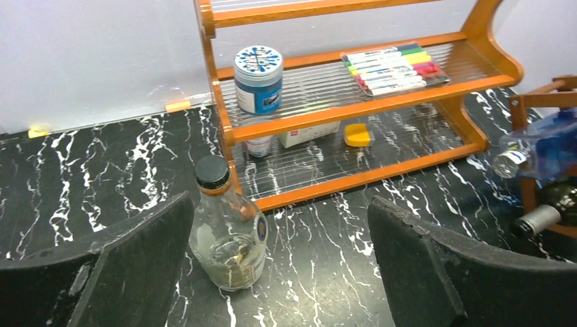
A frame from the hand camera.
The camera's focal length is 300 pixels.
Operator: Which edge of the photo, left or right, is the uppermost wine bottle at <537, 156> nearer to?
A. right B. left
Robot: A.
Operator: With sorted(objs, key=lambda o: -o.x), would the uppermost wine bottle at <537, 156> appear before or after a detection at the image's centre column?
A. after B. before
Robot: B.
